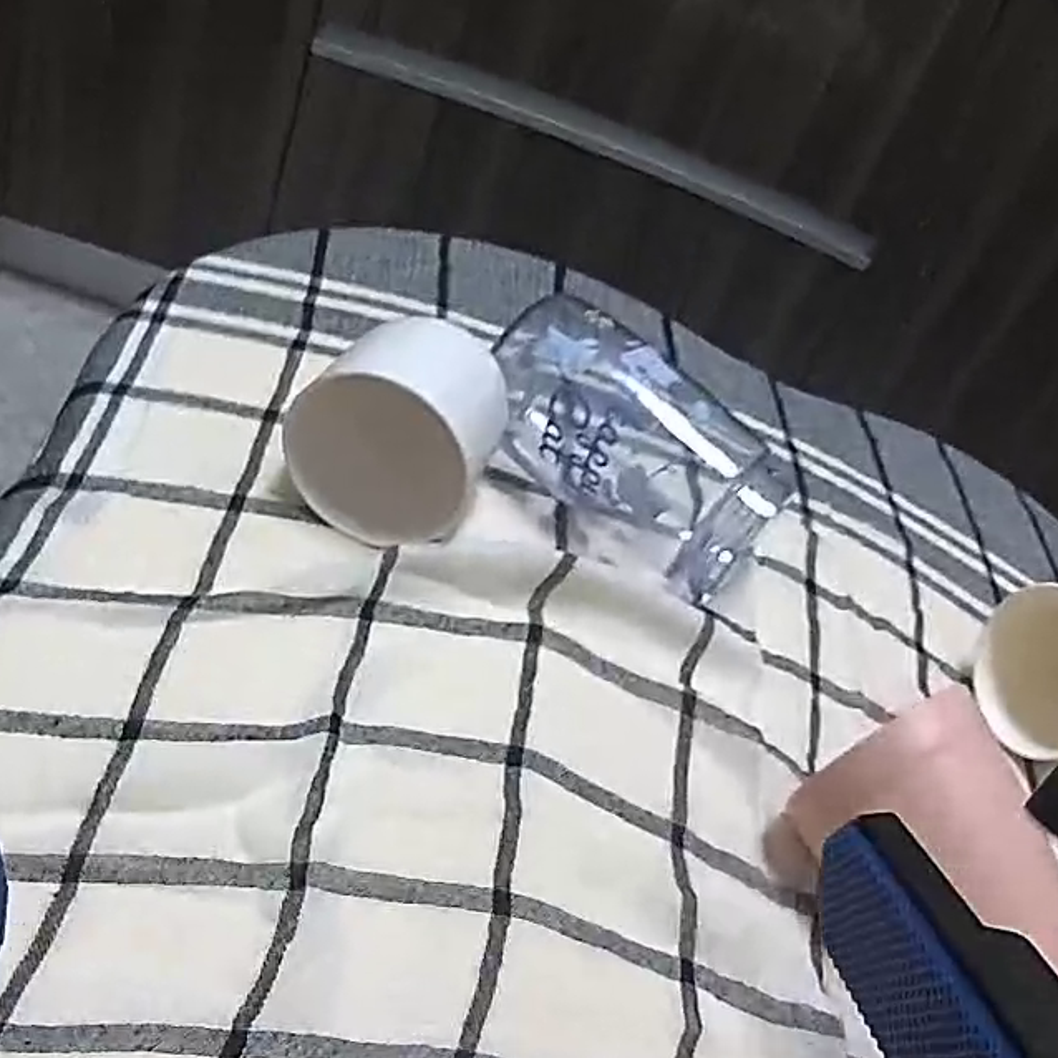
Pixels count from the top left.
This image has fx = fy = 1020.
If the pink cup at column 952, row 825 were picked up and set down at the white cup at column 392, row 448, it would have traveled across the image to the left.
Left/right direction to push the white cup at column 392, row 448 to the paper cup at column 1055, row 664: right.
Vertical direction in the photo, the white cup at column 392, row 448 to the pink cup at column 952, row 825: down.
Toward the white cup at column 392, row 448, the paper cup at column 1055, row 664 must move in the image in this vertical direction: up.
